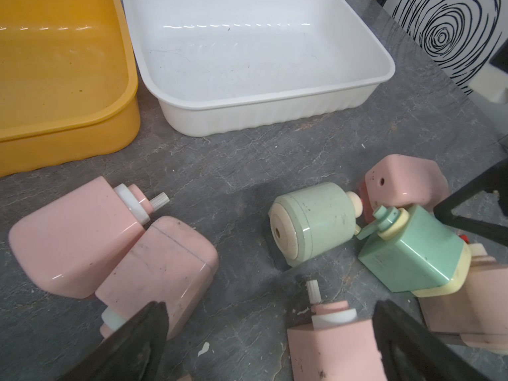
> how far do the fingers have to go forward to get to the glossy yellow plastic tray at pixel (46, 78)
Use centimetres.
24.1
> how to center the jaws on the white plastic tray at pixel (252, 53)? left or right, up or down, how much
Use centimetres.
2.9 to the left and 10.2 up
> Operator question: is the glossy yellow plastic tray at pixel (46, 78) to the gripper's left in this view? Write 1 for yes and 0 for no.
1
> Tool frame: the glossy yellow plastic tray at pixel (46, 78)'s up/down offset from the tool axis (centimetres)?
7.2 up
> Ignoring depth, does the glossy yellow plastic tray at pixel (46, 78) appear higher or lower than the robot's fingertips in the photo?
higher
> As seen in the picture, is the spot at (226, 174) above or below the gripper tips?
above
